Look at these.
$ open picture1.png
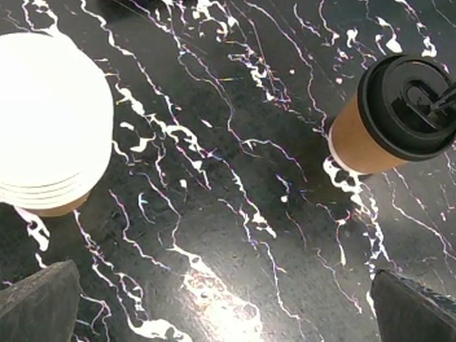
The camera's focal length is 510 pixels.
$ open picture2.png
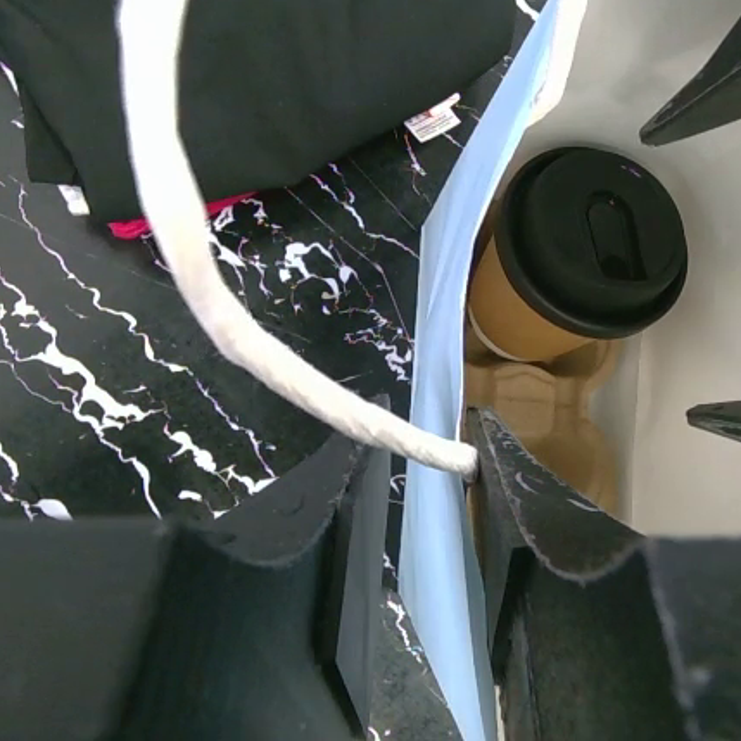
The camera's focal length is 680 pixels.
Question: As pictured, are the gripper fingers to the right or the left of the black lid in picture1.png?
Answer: left

